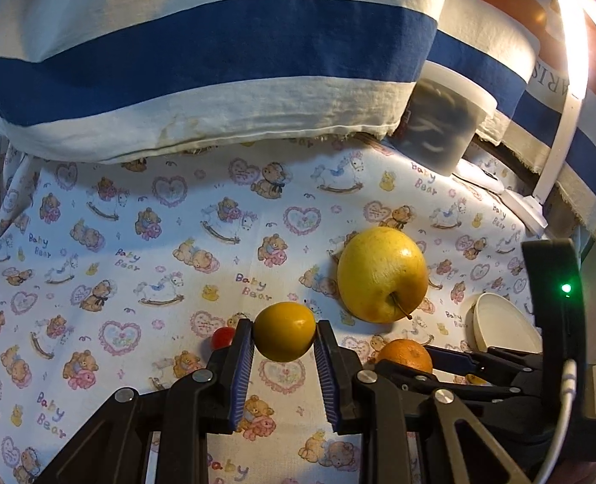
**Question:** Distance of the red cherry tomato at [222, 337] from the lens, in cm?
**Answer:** Estimated at 17.0 cm.

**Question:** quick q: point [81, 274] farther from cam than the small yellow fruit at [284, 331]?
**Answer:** Yes

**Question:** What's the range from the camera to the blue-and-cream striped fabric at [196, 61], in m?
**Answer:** Estimated at 0.131 m.

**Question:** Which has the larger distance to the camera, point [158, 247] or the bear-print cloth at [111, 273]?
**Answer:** I think point [158, 247].

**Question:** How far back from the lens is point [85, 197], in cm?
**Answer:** It's about 20.4 cm away.

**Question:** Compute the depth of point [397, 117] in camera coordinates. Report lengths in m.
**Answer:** Around 0.195 m.

